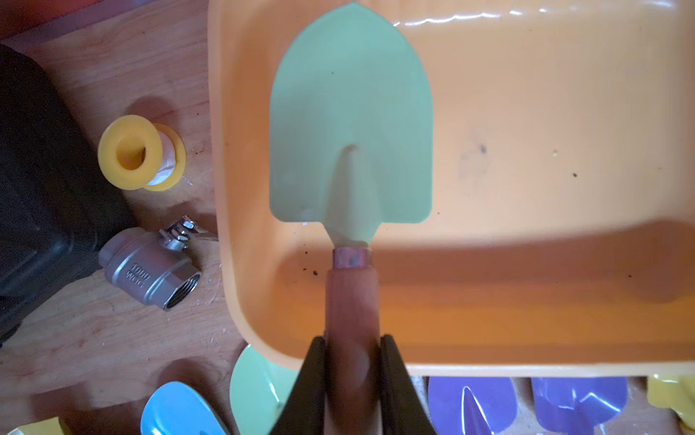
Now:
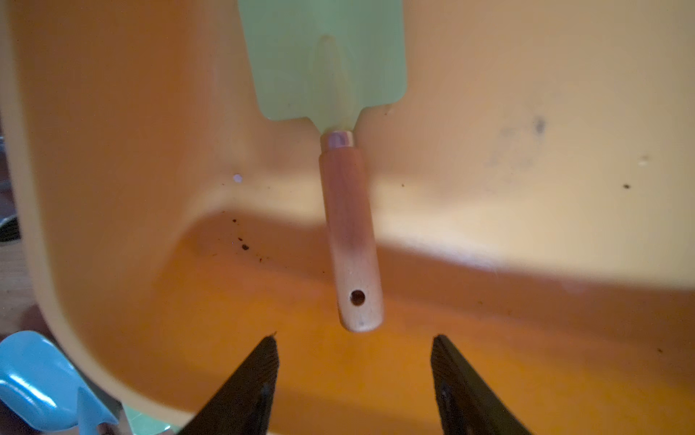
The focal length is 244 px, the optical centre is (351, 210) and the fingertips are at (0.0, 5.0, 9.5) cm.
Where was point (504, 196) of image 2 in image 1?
[477, 195]
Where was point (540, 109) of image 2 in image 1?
[480, 139]
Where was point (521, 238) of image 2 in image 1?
[500, 219]
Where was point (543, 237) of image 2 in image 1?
[514, 215]
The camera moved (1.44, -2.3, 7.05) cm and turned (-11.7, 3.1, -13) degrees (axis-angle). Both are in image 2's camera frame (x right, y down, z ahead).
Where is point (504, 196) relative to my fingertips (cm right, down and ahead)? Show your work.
Match in image 1: (477, 195)
Lens distortion: small
Corrected for the turn = (477, 195) rotated by (11.7, -3.1, 13) degrees = (469, 173)
Disparity in x = 469 − 504 = -35 px
Pixels from centre = 469 − 351 = 118 px
Depth = (focal length × move right − pixels from centre × move ahead) ÷ disparity = (244 × 1.44 − 118 × 7.05) ÷ (-35) = (351.36 − 831.9) ÷ (-35) = -480.54 ÷ (-35) = 13.7 cm
Right of the camera = (x − centre x) × depth ÷ focal length = (504 − 351) × 13.7 ÷ 244 = 8.6 cm
Down from the camera = (y − centre y) × depth ÷ focal length = (196 − 210) × 13.7 ÷ 244 = -0.8 cm
From the fingertips = (right, down, depth) − fingertips = (8.6, -0.8, 13.7) − (0.0, 5.0, 9.5) = (8.6, -5.8, 4.2) cm
Is that point where the fingertips would close? no
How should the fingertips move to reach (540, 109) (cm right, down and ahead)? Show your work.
Match in image 1: (480, 139)
Lens distortion: small
Corrected for the turn = (480, 139) rotated by (11.7, -3.1, 13) degrees = (491, 116)
Disparity in x = 491 − 540 = -49 px
Pixels from centre = 491 − 351 = 140 px
Depth = (focal length × move right − pixels from centre × move ahead) ÷ disparity = (244 × 1.44 − 140 × 7.05) ÷ (-49) = (351.36 − 987) ÷ (-49) = -635.64 ÷ (-49) = 13.0 cm
Right of the camera ≈ 10.1 cm
Down from the camera ≈ -5.0 cm
From the fingertips = (right, down, depth) − fingertips = (10.1, -5.0, 13.0) − (0.0, 5.0, 9.5) = (10.1, -10.0, 3.5) cm
Is that point where the fingertips would close? no
